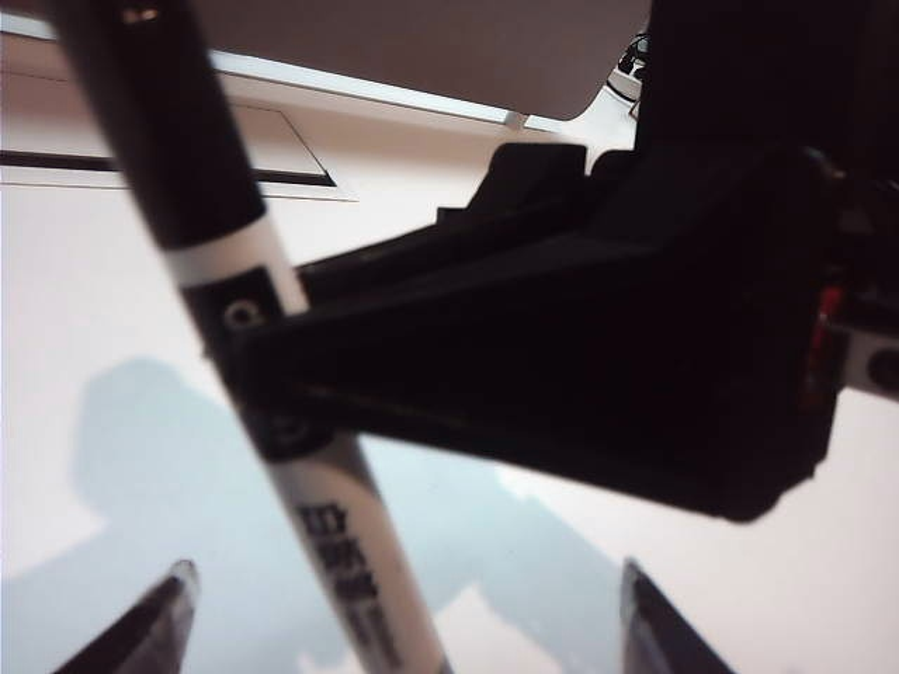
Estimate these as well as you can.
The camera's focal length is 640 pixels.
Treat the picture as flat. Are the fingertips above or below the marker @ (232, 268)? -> below
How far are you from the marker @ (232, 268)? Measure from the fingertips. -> 5.3 cm
